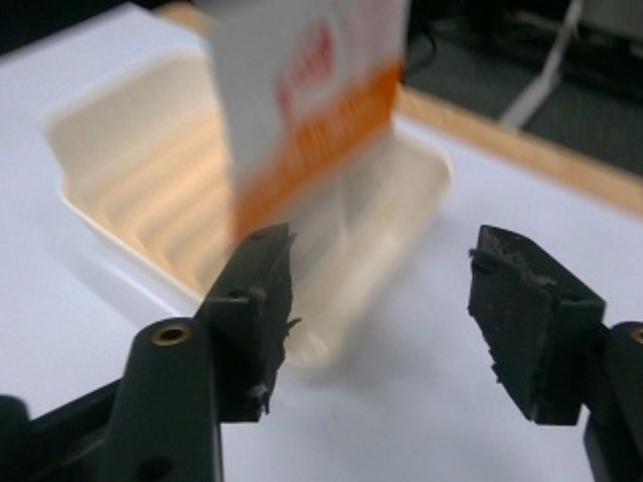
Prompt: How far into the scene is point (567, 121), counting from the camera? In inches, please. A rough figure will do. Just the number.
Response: 58

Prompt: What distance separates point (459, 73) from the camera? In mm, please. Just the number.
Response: 1662

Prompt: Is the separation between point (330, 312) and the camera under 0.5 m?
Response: yes

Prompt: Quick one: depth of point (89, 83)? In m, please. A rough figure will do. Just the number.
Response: 0.46

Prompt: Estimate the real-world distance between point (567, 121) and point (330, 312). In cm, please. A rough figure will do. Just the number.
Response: 152

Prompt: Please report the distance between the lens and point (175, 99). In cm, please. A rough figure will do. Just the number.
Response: 34

